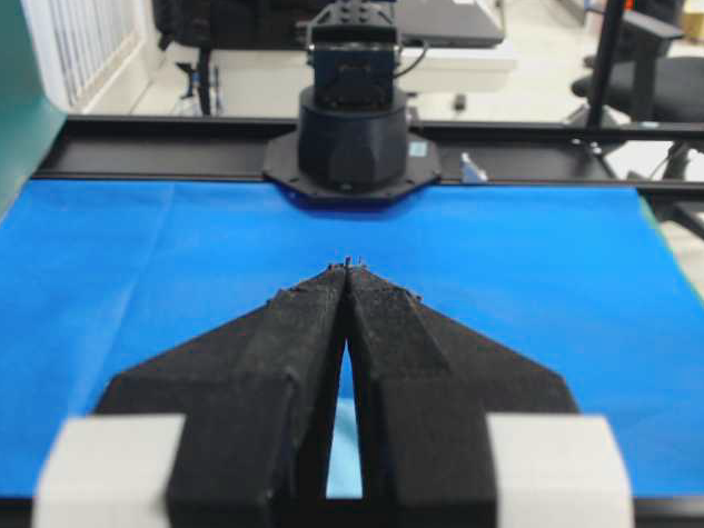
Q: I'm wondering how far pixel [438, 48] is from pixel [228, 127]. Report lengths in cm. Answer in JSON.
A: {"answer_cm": 42.3}
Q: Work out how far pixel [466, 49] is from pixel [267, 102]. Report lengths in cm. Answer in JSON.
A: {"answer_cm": 30.4}
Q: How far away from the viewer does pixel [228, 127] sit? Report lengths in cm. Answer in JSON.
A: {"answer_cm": 57.3}
